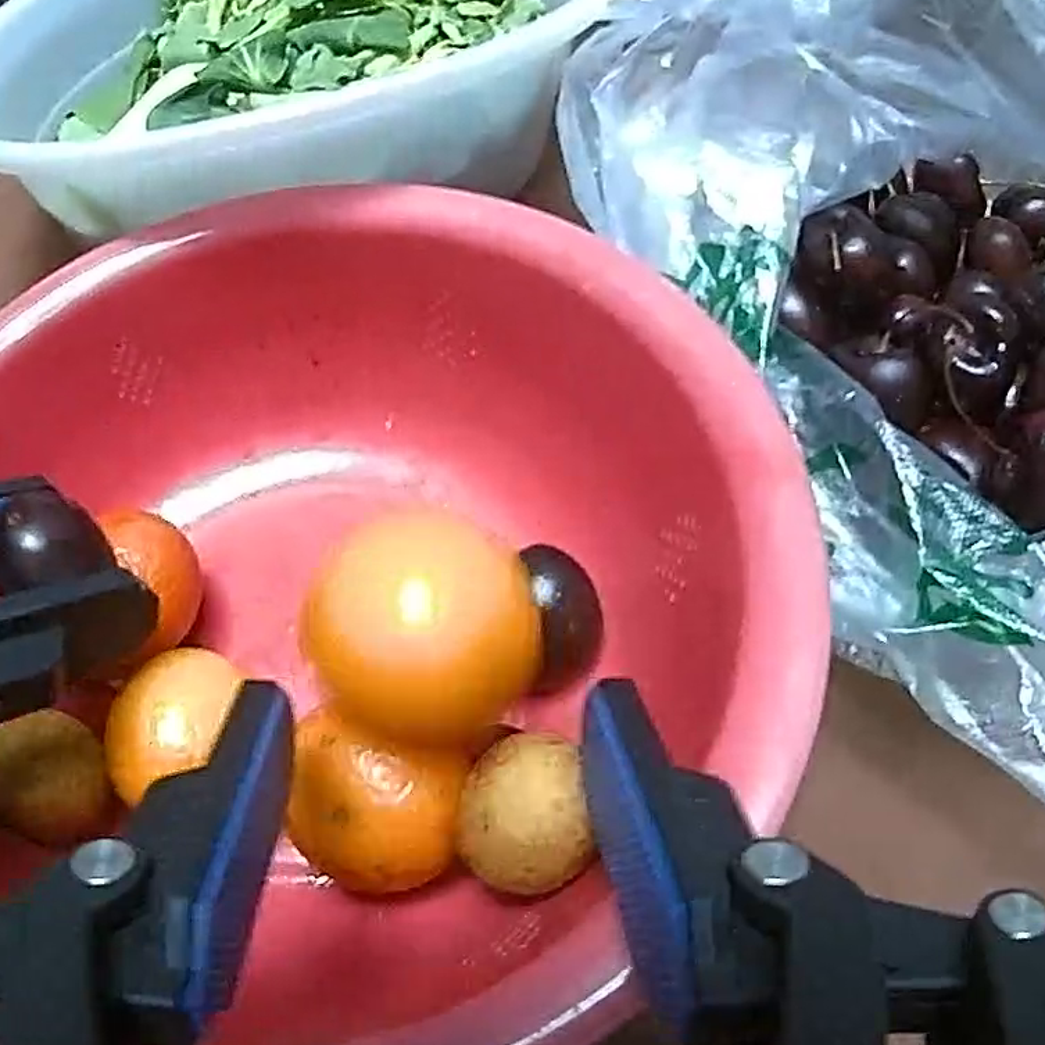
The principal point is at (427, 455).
(1) position of the dark plum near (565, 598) wrt camera, x right, y down, z forward, units cm?
Solution: (2.4, 2.0, 15.3)
